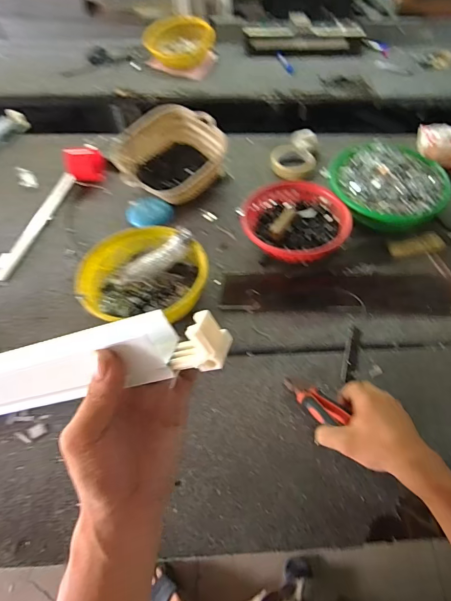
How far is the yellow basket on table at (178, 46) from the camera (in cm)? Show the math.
Edge pixels: (142, 41), (216, 41)
True size: about 28.1 cm
Apparent size = 216 - 142 = 74 px
Focal length: about 380 px
Depth = focal length * true size / apparent size = 380 * 28.1 / 74 = 144.3 cm
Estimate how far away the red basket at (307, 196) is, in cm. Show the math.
Edge pixels: (240, 222), (353, 222)
True size: about 21.6 cm
Apparent size = 353 - 240 = 113 px
Depth = focal length * true size / apparent size = 380 * 21.6 / 113 = 72.6 cm
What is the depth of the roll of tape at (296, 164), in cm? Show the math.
Edge pixels: (270, 162), (317, 162)
True size: about 11.1 cm
Apparent size = 317 - 270 = 47 px
Depth = focal length * true size / apparent size = 380 * 11.1 / 47 = 89.7 cm
